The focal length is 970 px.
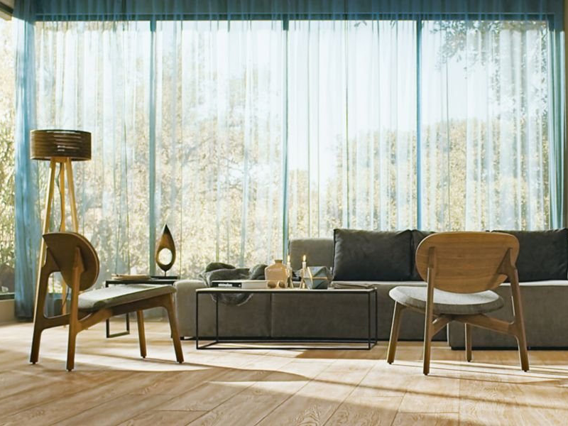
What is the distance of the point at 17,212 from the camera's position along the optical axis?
8.23 meters

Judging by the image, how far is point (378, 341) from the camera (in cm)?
617

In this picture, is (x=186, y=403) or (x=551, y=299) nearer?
(x=186, y=403)

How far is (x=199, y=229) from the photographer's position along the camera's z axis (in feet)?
26.4

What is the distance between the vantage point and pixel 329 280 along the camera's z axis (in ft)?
20.0

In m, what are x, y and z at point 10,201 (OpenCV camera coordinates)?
(-2.19, -0.10, 8.28)

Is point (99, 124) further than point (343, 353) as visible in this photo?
Yes

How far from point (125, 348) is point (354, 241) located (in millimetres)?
1620

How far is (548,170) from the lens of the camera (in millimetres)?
7615

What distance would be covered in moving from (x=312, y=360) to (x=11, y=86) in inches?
169

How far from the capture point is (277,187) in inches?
314

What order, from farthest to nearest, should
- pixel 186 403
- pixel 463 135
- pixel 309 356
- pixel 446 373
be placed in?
pixel 463 135
pixel 309 356
pixel 446 373
pixel 186 403

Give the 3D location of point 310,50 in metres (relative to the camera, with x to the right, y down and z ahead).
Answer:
(0.22, -1.33, 7.99)

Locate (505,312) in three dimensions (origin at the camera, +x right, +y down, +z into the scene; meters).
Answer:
(1.32, 0.60, 5.65)

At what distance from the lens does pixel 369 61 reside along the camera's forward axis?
25.9 feet

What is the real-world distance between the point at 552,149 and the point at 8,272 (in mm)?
4498

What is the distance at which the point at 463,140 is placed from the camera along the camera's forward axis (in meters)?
7.73

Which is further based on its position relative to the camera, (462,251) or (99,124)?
(99,124)

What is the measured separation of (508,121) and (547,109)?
0.33 metres

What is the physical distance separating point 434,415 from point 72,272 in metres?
2.22

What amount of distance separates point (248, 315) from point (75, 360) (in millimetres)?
1212

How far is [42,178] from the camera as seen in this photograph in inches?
326

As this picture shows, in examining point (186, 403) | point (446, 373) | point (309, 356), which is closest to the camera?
point (186, 403)
